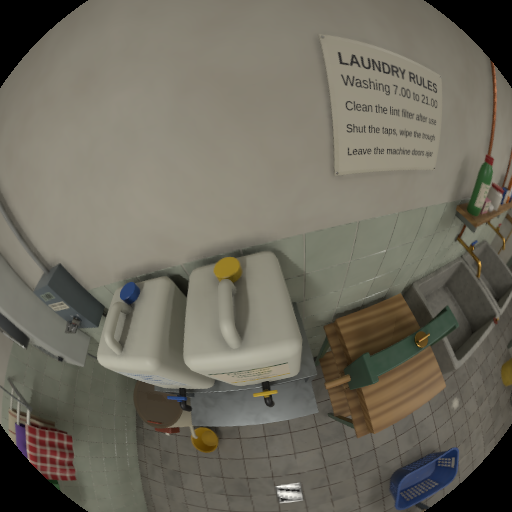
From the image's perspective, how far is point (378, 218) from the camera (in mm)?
407

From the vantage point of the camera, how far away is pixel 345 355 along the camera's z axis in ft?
2.044

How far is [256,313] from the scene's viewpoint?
0.933ft

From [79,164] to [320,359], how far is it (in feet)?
4.743

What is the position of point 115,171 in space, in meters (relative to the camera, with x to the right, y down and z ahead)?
(-0.256, -0.154, 0.243)

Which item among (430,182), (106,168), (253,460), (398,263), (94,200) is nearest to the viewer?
(106,168)

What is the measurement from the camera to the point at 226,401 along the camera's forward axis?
60.4cm

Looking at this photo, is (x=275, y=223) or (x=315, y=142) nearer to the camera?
(x=315, y=142)

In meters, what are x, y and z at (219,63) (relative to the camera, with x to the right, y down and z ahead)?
(-0.054, -0.283, 0.161)

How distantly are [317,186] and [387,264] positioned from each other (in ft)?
1.517

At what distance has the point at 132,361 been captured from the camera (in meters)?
0.249

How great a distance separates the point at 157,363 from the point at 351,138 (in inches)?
21.25

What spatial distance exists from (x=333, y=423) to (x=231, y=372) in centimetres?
139.8

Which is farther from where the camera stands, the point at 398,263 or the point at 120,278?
the point at 398,263

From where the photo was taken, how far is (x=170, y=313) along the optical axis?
35.5 cm

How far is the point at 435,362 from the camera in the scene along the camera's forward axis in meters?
0.404

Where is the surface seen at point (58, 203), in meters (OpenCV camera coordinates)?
(-0.456, -0.121, 0.235)

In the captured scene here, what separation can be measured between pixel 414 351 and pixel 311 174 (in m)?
0.581

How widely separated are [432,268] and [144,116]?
1307mm

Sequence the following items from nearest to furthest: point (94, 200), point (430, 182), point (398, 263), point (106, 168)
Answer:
point (106, 168), point (94, 200), point (430, 182), point (398, 263)

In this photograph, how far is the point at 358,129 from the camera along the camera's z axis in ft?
0.811

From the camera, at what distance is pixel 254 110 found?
0.225 meters

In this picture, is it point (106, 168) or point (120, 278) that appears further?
point (120, 278)
